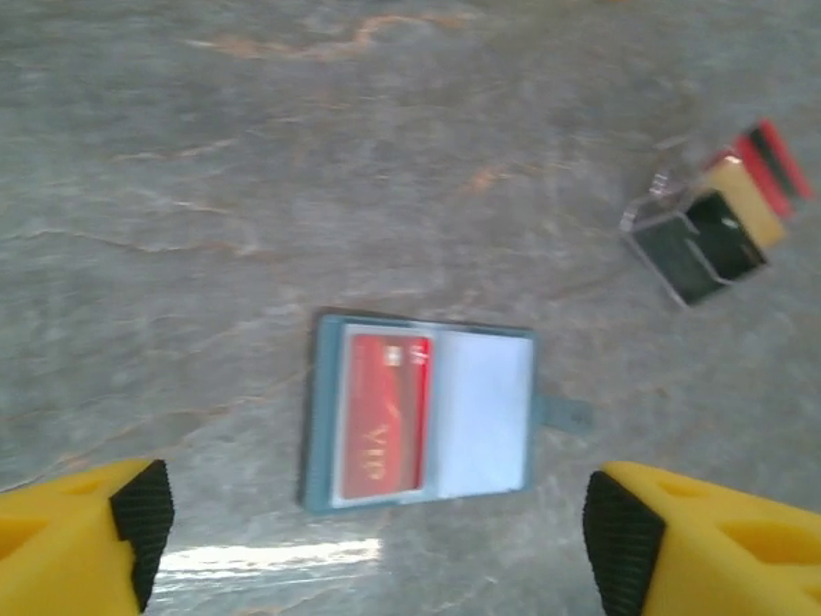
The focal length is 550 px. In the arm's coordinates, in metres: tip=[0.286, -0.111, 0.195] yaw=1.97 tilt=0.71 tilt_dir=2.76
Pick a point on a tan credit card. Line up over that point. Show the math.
Tan credit card: pixel (730, 179)
Going straight down, the gripper lands at: (177, 372)
Offset right in the image ~ 0.369 m
Offset up in the image ~ 0.115 m
Image right, in the arm's axes = (cos(yaw), sin(yaw)) = (cos(1.97), sin(1.97)) = (-0.389, 0.921)
Image up, in the arm's axes = (-sin(yaw), cos(yaw)) = (-0.921, -0.389)
Move = offset right * image right + offset up * image up = 0.369 * (-0.389, 0.921) + 0.115 * (-0.921, -0.389) = (-0.249, 0.295) m
Goal = tip + move = (0.286, -0.111) + (-0.249, 0.295) = (0.037, 0.184) m
Distance to move = sqrt((-0.249)**2 + 0.295**2) = 0.386 m
Lined up to begin with (within 0.02 m)? 0.386 >= 0.02, so no
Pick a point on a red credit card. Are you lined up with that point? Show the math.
Red credit card: pixel (388, 366)
Going straight down, the gripper lands at: (177, 372)
Offset right in the image ~ 0.108 m
Offset up in the image ~ -0.004 m
Image right, in the arm's axes = (cos(yaw), sin(yaw)) = (cos(1.97), sin(1.97)) = (-0.389, 0.921)
Image up, in the arm's axes = (-sin(yaw), cos(yaw)) = (-0.921, -0.389)
Move = offset right * image right + offset up * image up = 0.108 * (-0.389, 0.921) + (-0.004) * (-0.921, -0.389) = (-0.038, 0.101) m
Goal = tip + move = (0.286, -0.111) + (-0.038, 0.101) = (0.248, -0.010) m
Distance to move = sqrt((-0.038)**2 + 0.101**2) = 0.108 m
Lined up (within 0.02 m)? 0.108 >= 0.02, so no
